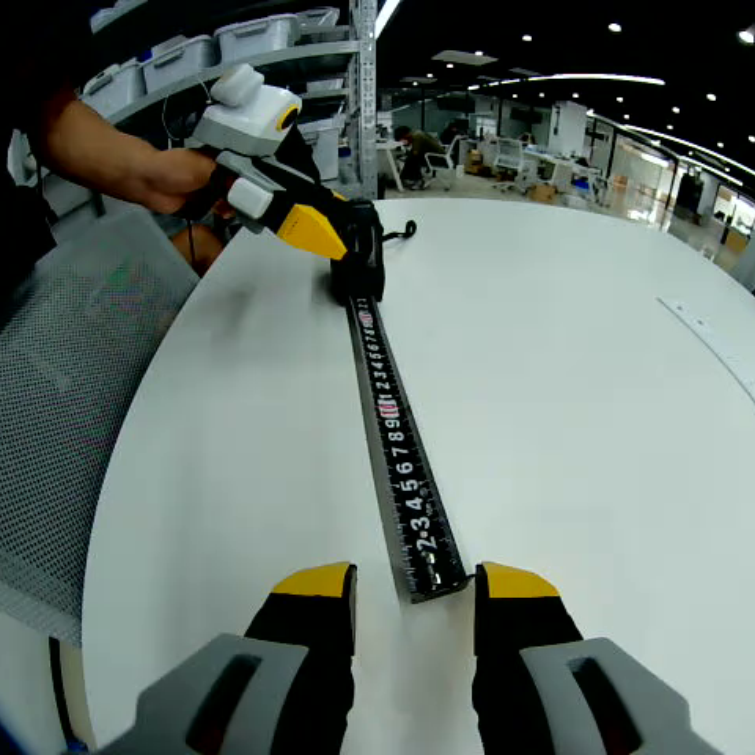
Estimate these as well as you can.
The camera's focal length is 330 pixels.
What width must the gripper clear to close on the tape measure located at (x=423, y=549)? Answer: About 2.6 cm.
